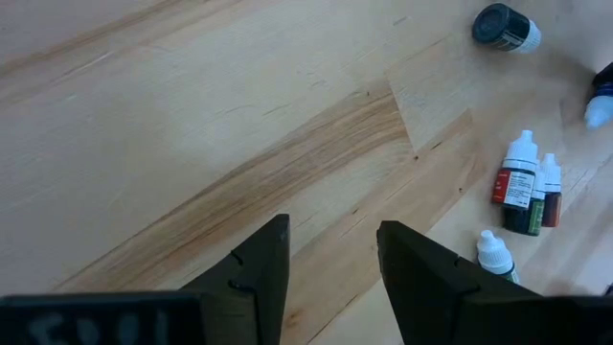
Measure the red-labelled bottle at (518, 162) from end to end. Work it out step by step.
True size: about 4.8 cm
Endpoints: (509, 207), (525, 130)
Size in the image = sqrt((525 - 509)^2 + (207 - 130)^2) = 79 px
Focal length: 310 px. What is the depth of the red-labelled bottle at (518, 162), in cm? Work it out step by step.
Depth = focal length * true size / size in the image = 310 * 4.8 / 79 = 18.8 cm
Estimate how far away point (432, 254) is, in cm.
7.7
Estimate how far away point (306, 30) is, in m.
0.12
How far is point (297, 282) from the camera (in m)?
0.13
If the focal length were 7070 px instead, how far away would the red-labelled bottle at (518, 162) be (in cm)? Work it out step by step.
Depth = focal length * true size / size in the image = 7070 * 4.8 / 79 = 429.6 cm
